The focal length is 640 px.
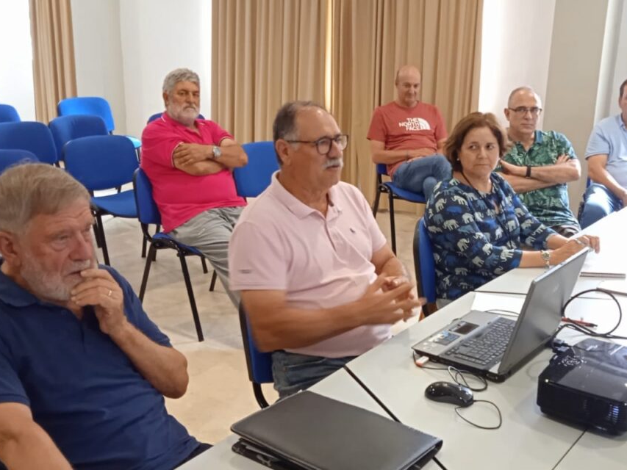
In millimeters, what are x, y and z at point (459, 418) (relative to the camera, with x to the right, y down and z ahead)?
(289, 366, 1243)

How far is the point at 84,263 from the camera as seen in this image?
4.42 feet

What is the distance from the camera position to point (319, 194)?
186 centimetres

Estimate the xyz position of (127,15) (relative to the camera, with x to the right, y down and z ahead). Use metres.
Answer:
(-2.04, -2.42, 7.19)

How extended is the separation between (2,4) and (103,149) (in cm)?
467

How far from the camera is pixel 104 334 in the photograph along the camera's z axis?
4.60 ft

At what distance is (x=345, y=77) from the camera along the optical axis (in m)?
5.77

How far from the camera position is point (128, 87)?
741cm

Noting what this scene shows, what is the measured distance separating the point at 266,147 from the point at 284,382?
2.35m

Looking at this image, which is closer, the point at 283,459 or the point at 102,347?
the point at 283,459

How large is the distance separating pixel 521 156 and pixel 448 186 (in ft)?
4.50

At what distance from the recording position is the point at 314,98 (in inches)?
229

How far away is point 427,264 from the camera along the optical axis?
87.8 inches

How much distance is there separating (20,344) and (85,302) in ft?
0.45

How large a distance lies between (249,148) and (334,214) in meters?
2.11

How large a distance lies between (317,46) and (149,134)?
2.81m

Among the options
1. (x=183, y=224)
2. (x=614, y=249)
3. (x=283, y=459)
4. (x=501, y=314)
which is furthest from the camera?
(x=183, y=224)

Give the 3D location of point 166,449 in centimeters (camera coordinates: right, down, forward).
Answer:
(-33, 48, 145)

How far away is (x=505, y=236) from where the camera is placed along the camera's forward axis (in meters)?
2.37

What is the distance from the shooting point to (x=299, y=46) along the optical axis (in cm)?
588

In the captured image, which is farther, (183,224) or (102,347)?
(183,224)

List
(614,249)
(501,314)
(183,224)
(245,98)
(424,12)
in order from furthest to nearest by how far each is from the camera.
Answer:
(245,98) → (424,12) → (183,224) → (614,249) → (501,314)

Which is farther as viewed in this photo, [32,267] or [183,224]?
[183,224]
